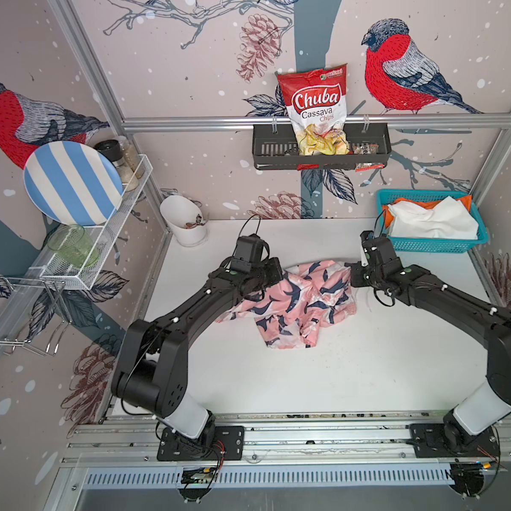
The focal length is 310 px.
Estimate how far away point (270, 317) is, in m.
0.955
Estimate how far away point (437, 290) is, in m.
0.588
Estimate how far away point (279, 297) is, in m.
0.923
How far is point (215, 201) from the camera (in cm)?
122.5
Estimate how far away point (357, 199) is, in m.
1.233
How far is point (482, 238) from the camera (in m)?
1.046
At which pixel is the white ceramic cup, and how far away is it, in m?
(184, 217), 1.098 m
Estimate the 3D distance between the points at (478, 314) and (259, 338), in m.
0.612
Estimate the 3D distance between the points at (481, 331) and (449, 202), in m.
0.750
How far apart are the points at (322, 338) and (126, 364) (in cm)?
57.9
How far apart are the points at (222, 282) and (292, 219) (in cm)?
68.9
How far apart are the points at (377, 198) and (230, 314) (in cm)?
69.3
